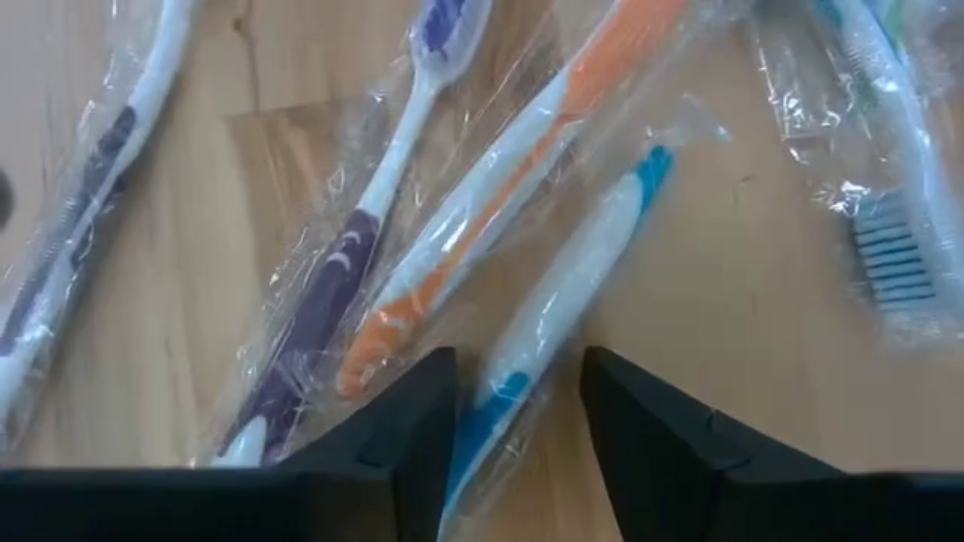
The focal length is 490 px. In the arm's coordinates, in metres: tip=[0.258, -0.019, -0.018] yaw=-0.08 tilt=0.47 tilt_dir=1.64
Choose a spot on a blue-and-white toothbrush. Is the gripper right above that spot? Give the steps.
Blue-and-white toothbrush: pixel (565, 324)
Where the gripper would land: (530, 360)
Offset right in the picture ≈ 0.007 m
Offset up in the picture ≈ 0.009 m
Picture right, in the arm's axes = (cos(yaw), sin(yaw)) = (cos(-0.08), sin(-0.08)) = (0.997, -0.080)
Picture up, in the arm's axes = (-sin(yaw), cos(yaw)) = (0.080, 0.997)
Move = offset right × picture right + offset up × picture up = 0.007 × (0.997, -0.080) + 0.009 × (0.080, 0.997) = (0.008, 0.008) m
Goal = tip + move = (0.258, -0.019) + (0.008, 0.008) = (0.266, -0.011) m
Distance to move = √(0.008² + 0.008²) = 0.011 m
Lined up (within 0.02 m)? 0.011 < 0.02, so yes
